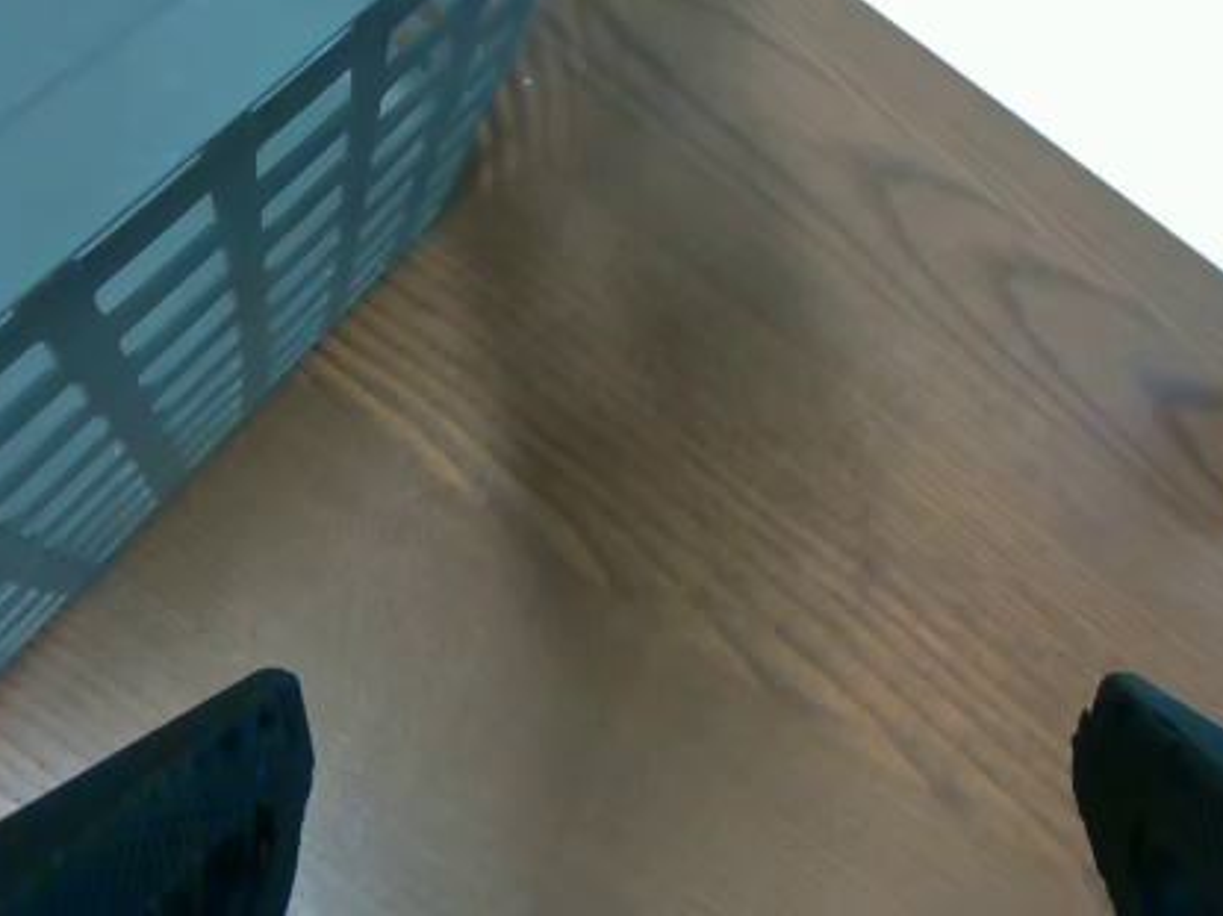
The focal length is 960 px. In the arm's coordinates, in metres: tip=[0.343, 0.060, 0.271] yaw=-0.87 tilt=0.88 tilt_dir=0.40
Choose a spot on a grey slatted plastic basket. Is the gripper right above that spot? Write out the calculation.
Grey slatted plastic basket: pixel (139, 189)
Spot straight below the gripper: (418, 743)
Error right in the image ≈ -0.063 m
Error up in the image ≈ 0.059 m
Image right, in the arm's axes = (cos(yaw), sin(yaw)) = (cos(-0.87), sin(-0.87)) = (0.645, -0.764)
Image up, in the arm's axes = (-sin(yaw), cos(yaw)) = (0.764, 0.645)
Move = error right · image right + error up · image up = -0.063 · (0.645, -0.764) + 0.059 · (0.764, 0.645) = (0.004, 0.086) m
New position = tip + move = (0.343, 0.060) + (0.004, 0.086) = (0.347, 0.146) m
Distance to move = √(0.004² + 0.086²) = 0.086 m
Lined up (within 0.02 m)? 0.086 ≥ 0.02, so no
